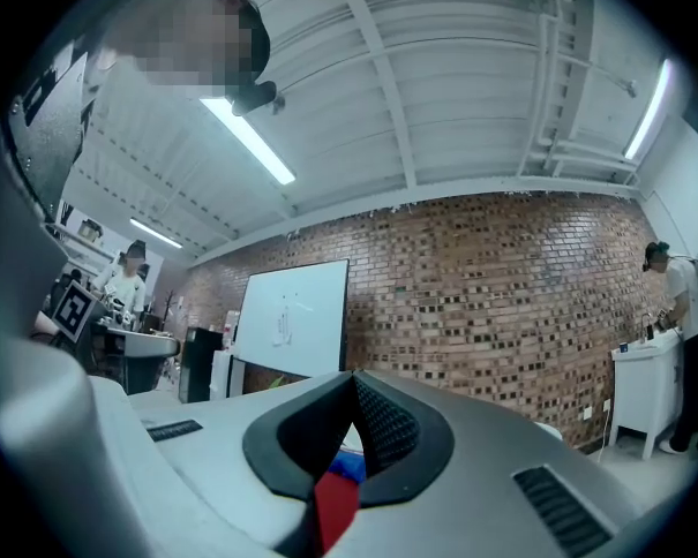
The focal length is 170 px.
Pixel (x=222, y=232) or pixel (x=483, y=396), which one's closer?
Answer: Pixel (x=483, y=396)
does pixel (x=397, y=213) sit further than 5 metres away from the lens
Answer: No
Which one is closer up, pixel (x=443, y=362) or pixel (x=452, y=166)?
Answer: Pixel (x=443, y=362)
Please determine how far apart pixel (x=389, y=364) and pixel (x=452, y=166) are. (Unit: m)
Answer: 2.76 metres
How much distance lies between pixel (x=222, y=232) and pixel (x=441, y=269), point to point in m?
Answer: 4.60 metres
For this image, determine the depth of pixel (x=441, y=269). (Unit: m)
Answer: 1.64 metres
